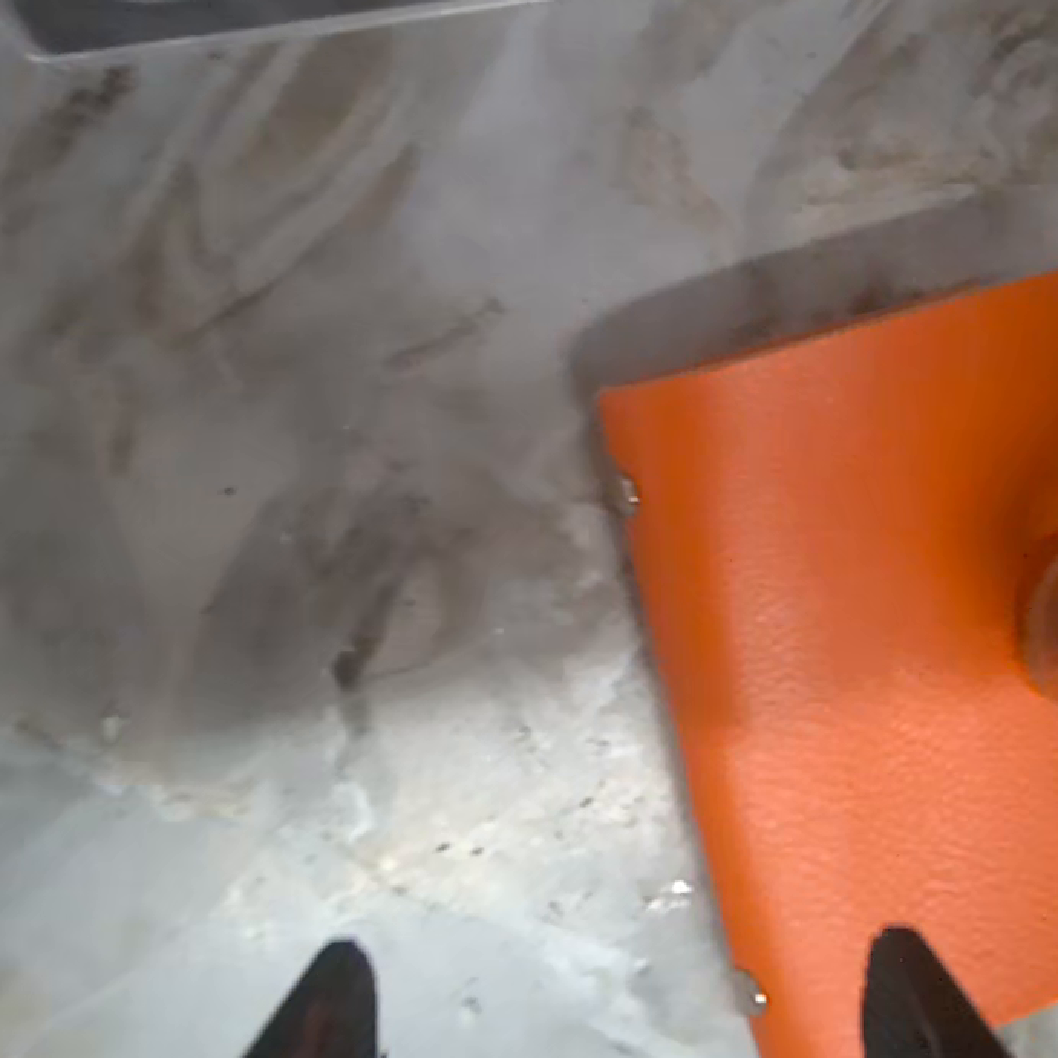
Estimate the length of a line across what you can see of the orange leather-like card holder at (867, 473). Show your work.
Real size: about 10.7 cm
Edge pixels: (843, 328), (1005, 1020)
Size in pixels = sqrt((1005 - 843)^2 + (1020 - 328)^2) = 711 px
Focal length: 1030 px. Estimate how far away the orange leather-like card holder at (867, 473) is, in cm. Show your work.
Depth = focal length * real size / size in pixels = 1030 * 10.7 / 711 = 15.5 cm
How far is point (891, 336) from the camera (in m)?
0.151
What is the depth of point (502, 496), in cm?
15.5
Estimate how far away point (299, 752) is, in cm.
15.2
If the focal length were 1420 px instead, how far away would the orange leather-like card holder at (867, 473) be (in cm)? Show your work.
Depth = focal length * real size / size in pixels = 1420 * 10.7 / 711 = 21.4 cm
